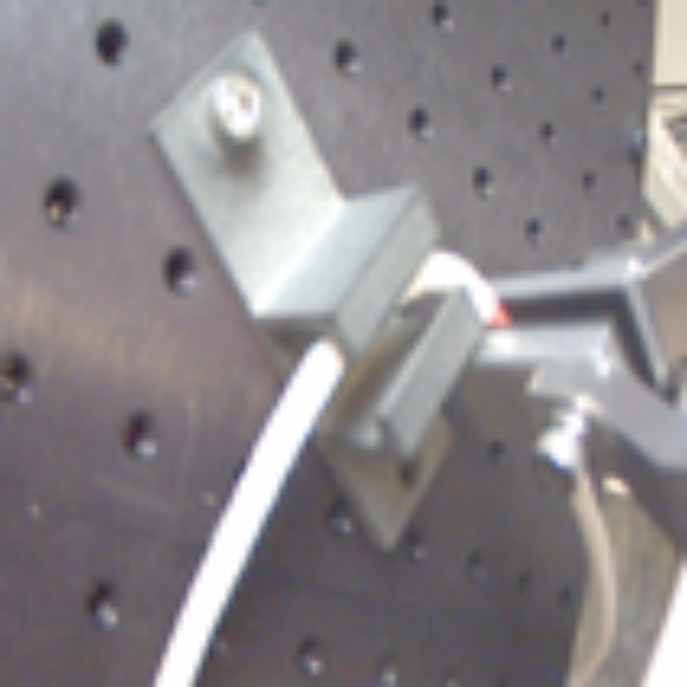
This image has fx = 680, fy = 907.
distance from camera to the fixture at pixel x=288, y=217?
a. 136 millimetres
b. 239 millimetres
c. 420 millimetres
a
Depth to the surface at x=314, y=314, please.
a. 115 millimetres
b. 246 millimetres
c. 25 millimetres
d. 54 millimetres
a
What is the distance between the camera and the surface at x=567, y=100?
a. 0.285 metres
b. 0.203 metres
b
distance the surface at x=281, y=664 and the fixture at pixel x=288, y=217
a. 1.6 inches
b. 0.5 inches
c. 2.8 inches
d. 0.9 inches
c
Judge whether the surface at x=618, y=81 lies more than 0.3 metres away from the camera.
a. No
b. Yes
a
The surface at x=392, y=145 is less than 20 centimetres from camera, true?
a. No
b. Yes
b
